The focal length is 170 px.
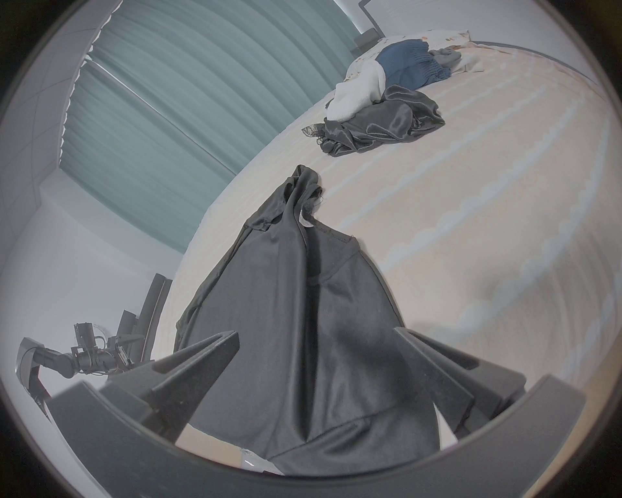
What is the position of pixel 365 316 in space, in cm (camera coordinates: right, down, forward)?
(4.5, 5.5, 12.8)

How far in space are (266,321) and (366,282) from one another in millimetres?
133

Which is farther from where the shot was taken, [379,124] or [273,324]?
[379,124]

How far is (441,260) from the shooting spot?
0.370ft

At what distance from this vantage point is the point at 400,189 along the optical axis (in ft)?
0.566

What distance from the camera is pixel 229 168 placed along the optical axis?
147.7 centimetres

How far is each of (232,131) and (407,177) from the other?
1648mm

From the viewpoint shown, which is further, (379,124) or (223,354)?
(379,124)

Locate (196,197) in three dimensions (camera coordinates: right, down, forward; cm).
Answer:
(-130.0, -58.6, 164.9)

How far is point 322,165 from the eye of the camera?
32.2 centimetres

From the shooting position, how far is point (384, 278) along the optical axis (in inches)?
5.45

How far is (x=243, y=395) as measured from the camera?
0.158 meters

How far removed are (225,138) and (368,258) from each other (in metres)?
1.720

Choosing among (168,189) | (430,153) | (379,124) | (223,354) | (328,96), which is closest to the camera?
(223,354)

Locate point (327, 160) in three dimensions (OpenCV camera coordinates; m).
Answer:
(0.035, -0.186, 0.325)

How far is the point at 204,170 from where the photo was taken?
56.43 inches

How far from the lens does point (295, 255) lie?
0.203 meters

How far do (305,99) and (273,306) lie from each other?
5.285 feet

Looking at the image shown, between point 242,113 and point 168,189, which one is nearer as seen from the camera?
point 242,113

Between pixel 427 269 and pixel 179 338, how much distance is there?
607 mm

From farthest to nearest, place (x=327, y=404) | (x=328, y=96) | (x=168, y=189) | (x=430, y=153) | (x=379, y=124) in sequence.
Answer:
1. (x=168, y=189)
2. (x=328, y=96)
3. (x=379, y=124)
4. (x=430, y=153)
5. (x=327, y=404)

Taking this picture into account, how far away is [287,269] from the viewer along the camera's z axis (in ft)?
0.674

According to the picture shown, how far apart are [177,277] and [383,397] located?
1130mm
